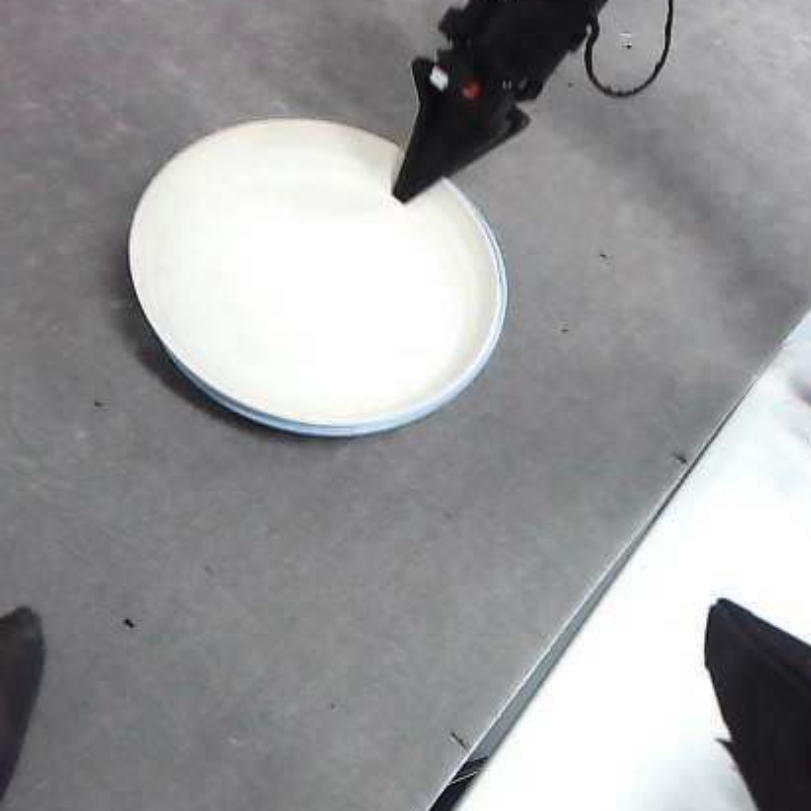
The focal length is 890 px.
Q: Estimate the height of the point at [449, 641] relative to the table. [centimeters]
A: 0.0 cm
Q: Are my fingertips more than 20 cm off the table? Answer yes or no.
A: Yes
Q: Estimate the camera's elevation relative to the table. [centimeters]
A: 40.7 cm
